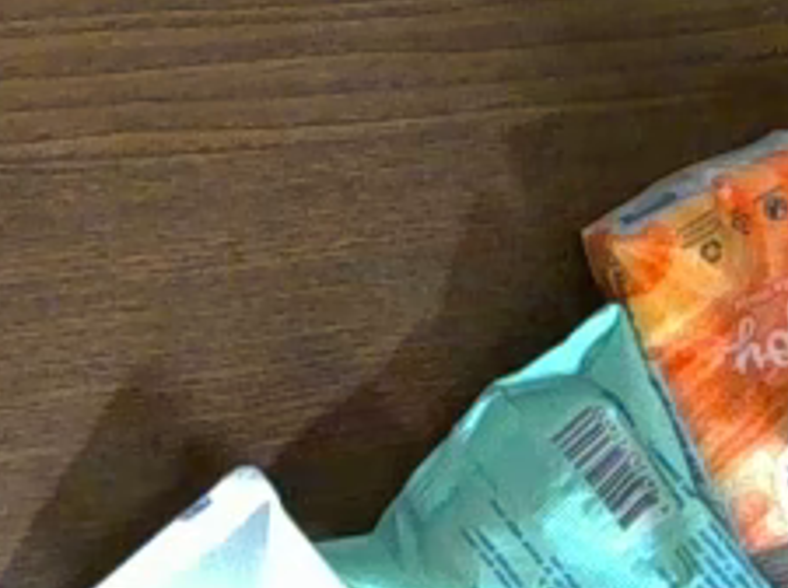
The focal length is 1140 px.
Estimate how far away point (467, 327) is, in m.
0.240
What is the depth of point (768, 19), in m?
0.240
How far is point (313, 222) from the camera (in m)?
0.232
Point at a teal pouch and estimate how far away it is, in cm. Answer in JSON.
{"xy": [548, 551], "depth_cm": 21.5}
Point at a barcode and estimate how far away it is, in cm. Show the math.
Pixel: (586, 439)
Endpoints: (572, 417), (648, 513)
Size in pixels = √((648 − 572)² + (513 − 417)²) = 122 px
Real size ≈ 2.3 cm
Depth = focal length × real size ÷ size in pixels = 1140 × 2.3 ÷ 122 = 21.5 cm
